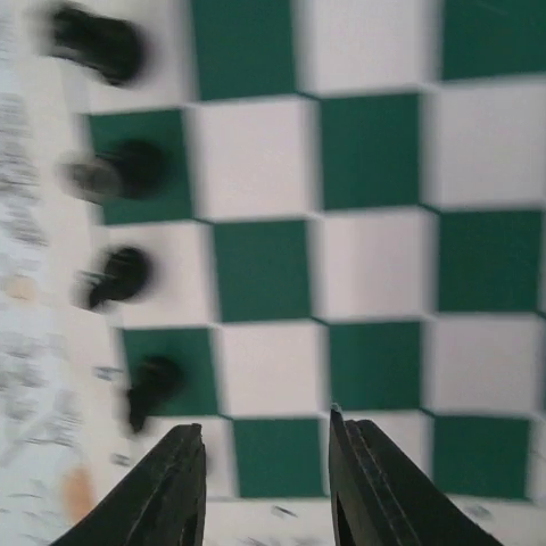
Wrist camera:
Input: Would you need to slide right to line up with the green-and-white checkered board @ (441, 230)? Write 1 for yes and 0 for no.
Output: 1
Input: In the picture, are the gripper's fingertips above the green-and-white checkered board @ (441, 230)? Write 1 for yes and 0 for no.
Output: 0
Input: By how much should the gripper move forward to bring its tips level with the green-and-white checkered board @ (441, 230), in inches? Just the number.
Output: 3.1
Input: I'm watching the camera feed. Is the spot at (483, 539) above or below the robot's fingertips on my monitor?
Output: below
